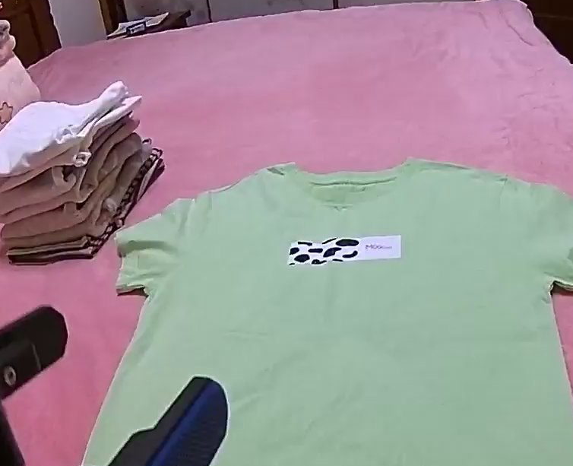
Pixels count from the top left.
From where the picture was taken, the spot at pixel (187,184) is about 76.3 cm away.
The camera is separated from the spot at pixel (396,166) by 66.5 cm.
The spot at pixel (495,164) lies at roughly 61.6 cm from the camera.
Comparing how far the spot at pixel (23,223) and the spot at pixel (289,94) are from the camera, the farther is the spot at pixel (289,94).
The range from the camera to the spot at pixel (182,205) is 68.5 cm.
